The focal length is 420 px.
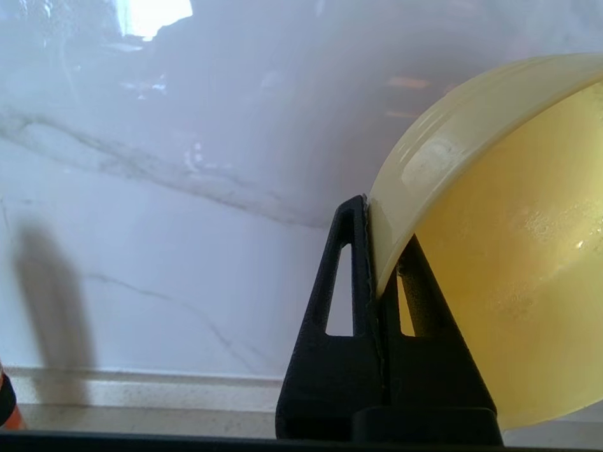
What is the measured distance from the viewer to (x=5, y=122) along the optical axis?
335 mm

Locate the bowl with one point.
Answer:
[553, 250]

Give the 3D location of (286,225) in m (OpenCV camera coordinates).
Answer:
(-0.013, -0.001, 0.375)

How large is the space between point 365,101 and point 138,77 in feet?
0.567

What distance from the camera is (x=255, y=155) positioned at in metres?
0.344

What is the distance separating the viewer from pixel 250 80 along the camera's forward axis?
31.8 centimetres

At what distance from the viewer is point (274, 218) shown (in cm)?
37.2

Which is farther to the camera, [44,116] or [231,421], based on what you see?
[231,421]

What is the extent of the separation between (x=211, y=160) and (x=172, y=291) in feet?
0.462

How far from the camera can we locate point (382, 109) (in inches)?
12.85

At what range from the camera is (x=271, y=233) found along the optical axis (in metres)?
0.378

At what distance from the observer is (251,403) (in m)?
0.465

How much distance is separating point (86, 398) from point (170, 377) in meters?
0.095

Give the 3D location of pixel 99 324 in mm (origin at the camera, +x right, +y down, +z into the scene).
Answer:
(-202, 100, 425)

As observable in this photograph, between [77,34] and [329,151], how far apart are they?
203 millimetres

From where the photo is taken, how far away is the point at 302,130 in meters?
0.335
